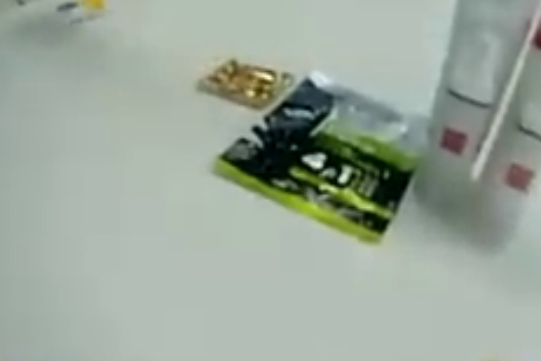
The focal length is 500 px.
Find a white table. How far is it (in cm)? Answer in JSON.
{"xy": [195, 308], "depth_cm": 24.6}
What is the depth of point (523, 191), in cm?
26.0
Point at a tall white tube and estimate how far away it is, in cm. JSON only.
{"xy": [495, 26], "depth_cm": 25.2}
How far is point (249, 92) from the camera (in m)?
0.411
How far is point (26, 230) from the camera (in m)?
0.275
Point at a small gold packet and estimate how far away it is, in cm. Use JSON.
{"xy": [244, 83], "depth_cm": 42.4}
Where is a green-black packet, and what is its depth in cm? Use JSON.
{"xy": [317, 162], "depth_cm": 34.2}
